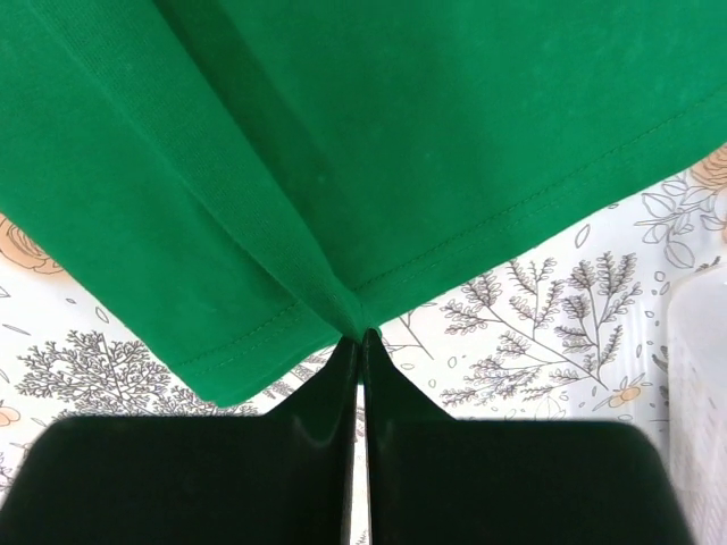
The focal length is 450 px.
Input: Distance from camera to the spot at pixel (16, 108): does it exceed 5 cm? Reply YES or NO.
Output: YES
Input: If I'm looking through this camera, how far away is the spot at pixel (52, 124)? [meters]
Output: About 0.119 m
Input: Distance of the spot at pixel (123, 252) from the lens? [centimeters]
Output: About 14.3 cm
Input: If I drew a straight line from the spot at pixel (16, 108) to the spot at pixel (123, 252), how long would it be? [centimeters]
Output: About 4.7 cm
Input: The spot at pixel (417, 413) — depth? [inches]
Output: About 3.2 in
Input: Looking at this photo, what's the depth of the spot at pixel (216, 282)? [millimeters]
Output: About 153 mm
